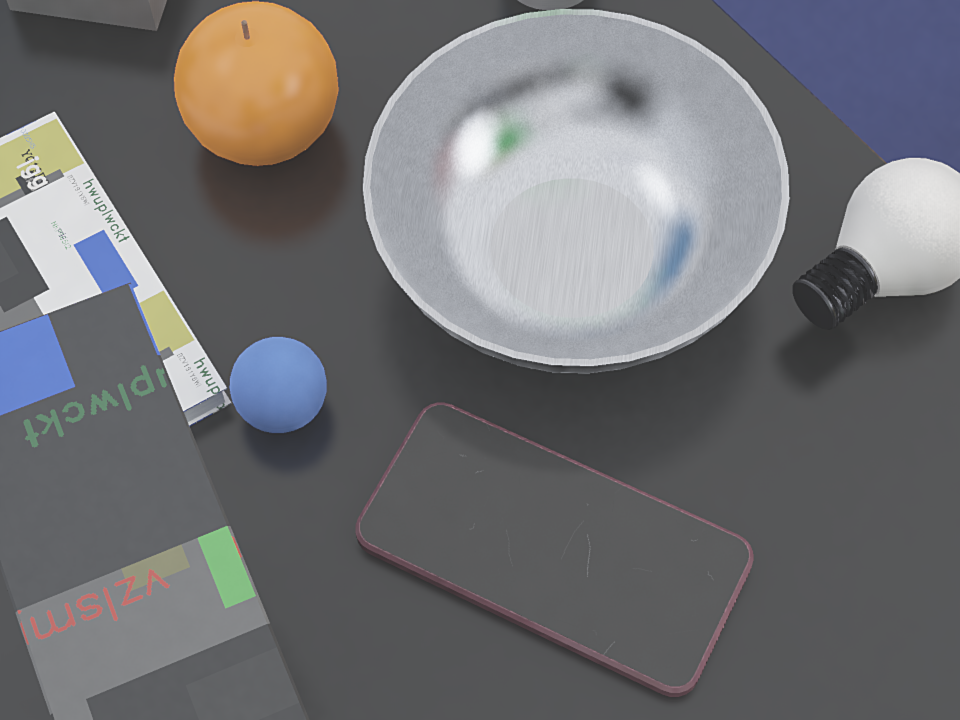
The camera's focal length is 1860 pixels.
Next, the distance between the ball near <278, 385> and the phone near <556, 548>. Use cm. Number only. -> 12.9
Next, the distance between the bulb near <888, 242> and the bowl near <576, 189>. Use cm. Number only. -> 14.4
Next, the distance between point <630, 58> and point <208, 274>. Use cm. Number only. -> 20.8
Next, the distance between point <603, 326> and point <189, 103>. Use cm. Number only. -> 20.3
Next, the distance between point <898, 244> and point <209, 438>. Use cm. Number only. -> 29.7
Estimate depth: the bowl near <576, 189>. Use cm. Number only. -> 82.8
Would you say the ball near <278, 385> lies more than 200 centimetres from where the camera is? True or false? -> False
